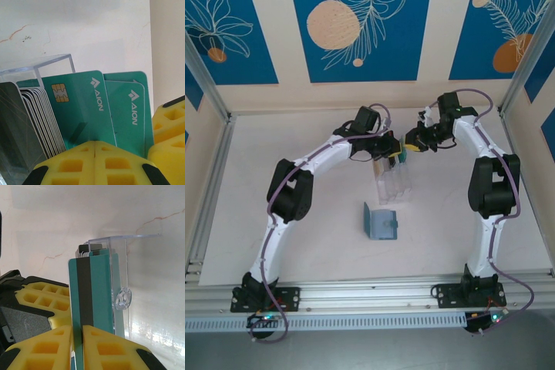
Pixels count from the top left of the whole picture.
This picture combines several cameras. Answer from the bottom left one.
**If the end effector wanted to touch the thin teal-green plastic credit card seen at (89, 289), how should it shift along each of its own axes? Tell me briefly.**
Move the gripper 0.8 cm right, 2.3 cm up and 1.3 cm forward.

